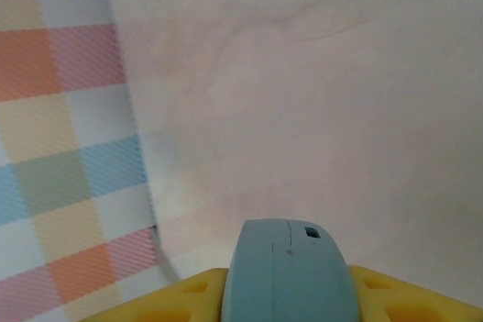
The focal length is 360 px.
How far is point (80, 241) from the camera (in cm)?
58.3
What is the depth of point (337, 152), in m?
0.156
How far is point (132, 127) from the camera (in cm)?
58.0
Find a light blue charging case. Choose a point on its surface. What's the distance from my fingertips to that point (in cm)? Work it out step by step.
Where the fingertips would meet: at (285, 286), depth ≈ 9.3 cm
Light blue charging case: at (289, 296), depth ≈ 6.8 cm
Forward = object depth - fingertip depth = 6.8 - 9.3 = -2.5 cm
Right of the fingertips ≈ 0.0 cm
Down from the fingertips ≈ -0.8 cm
Total distance = sqrt(forward^2 + right^2 + down^2) = sqrt((-2.5)^2 + 0.0^2 + (-0.8)^2) = 2.6 cm
